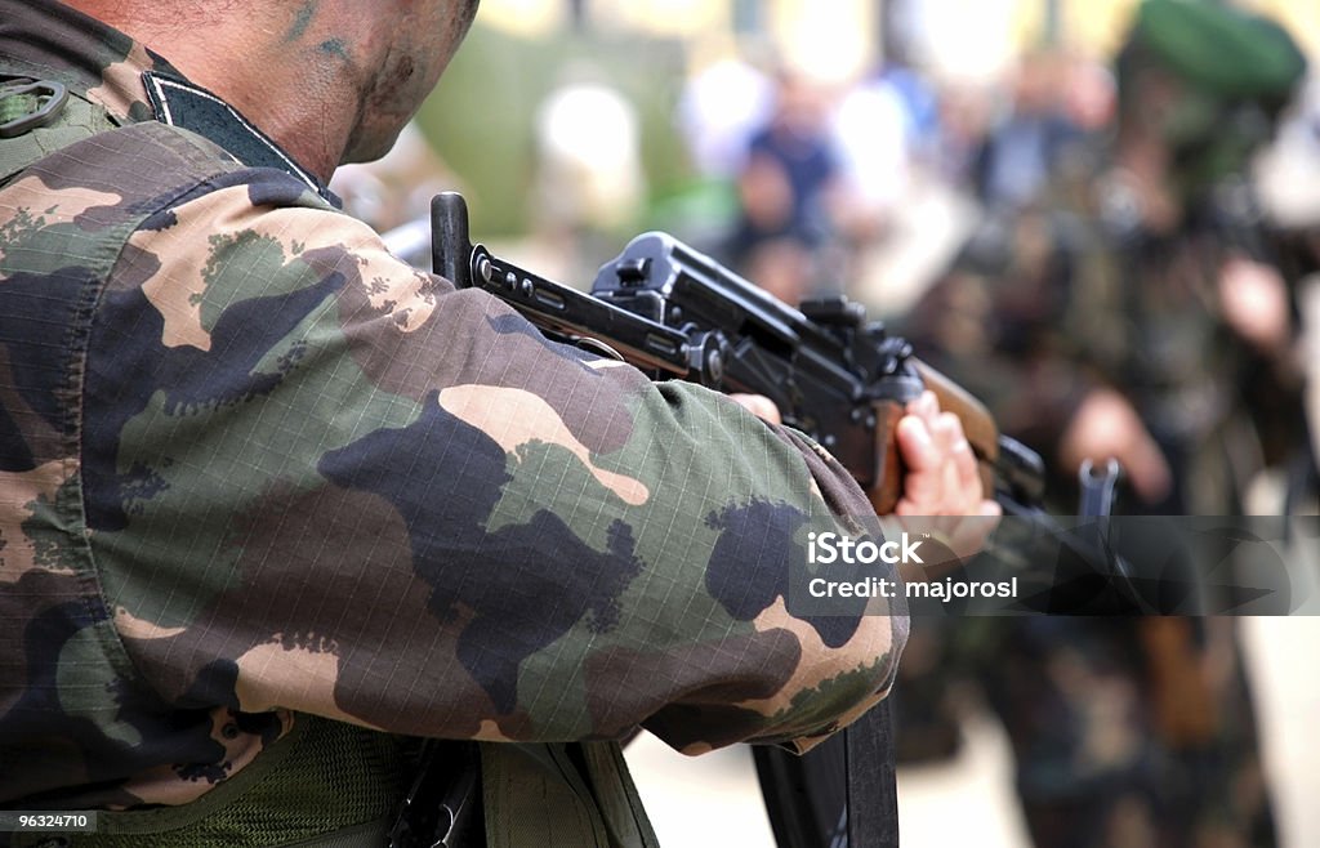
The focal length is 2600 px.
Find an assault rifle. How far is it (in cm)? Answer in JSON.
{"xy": [744, 351], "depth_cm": 141.2}
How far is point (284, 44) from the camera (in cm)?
119.8
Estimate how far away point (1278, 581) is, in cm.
140.9
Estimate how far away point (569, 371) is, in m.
1.118
